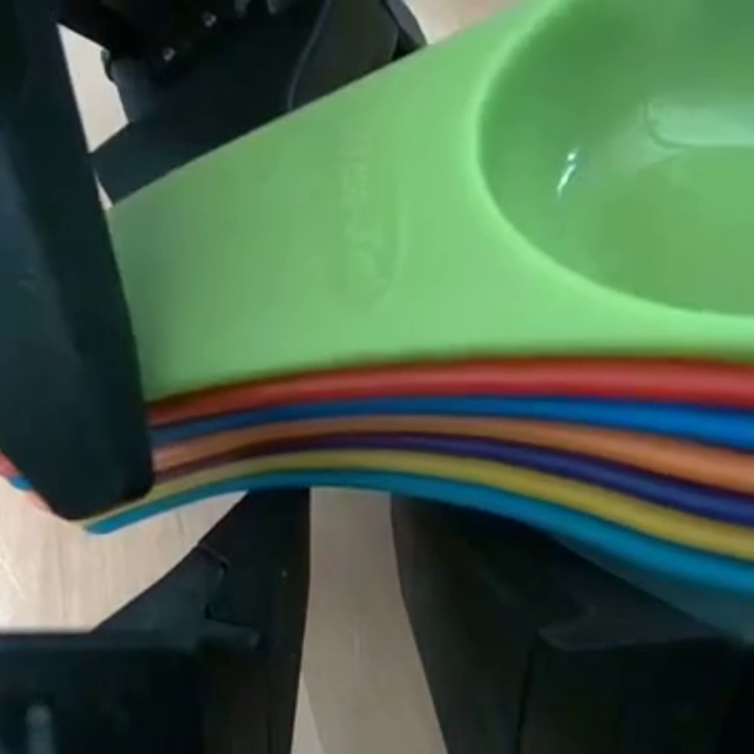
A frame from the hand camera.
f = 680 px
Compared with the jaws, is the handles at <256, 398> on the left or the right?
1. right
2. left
2. left
